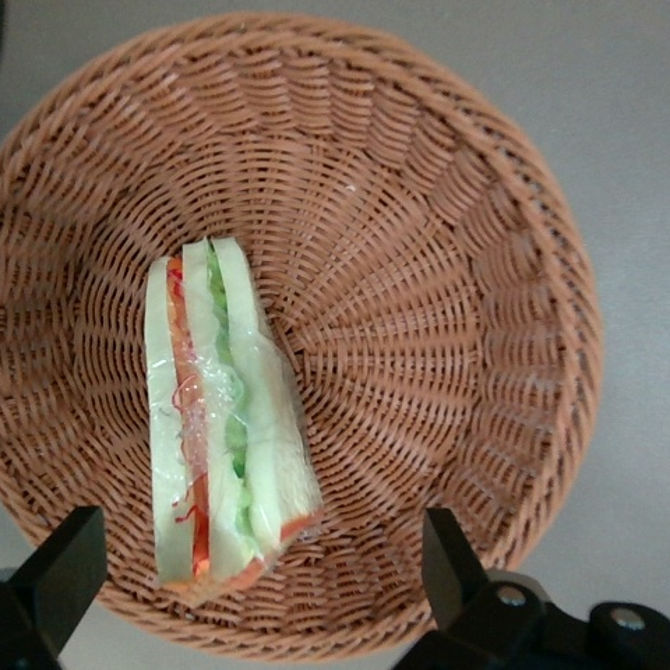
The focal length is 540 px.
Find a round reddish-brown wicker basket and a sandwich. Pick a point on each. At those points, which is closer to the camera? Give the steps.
Round reddish-brown wicker basket: pixel (416, 237), depth: about 25.7 cm
Sandwich: pixel (224, 420), depth: about 20.0 cm
Compare the depths: 20.0 < 25.7
Answer: sandwich
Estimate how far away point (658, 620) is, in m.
0.094
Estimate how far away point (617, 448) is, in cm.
27.7
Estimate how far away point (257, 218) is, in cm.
26.3
